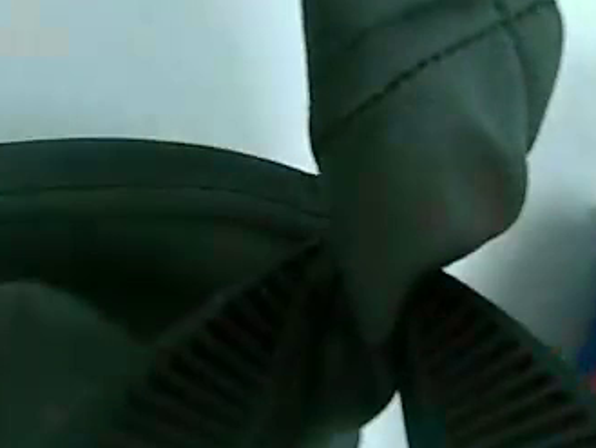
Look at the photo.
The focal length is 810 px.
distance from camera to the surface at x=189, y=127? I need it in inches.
Close to 9.2 in.
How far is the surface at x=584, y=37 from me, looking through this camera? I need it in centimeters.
Looks like 22.8 cm.
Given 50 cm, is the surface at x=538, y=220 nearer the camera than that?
yes
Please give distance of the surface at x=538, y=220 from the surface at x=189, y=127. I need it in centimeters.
My estimate is 10.4 cm.
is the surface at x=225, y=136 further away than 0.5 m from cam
no
